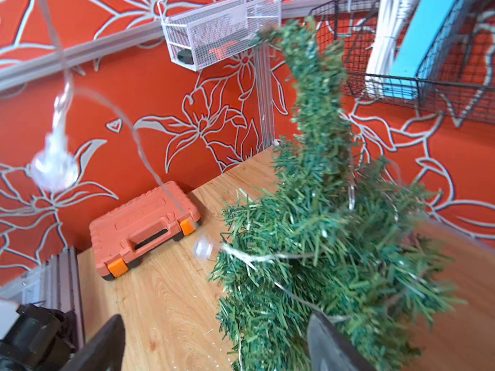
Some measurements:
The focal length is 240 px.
| the tree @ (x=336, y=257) sideways correction (cm; positive means right) | 8.3 |
| TCP to the tree along tool axis (cm) | 7.1 |
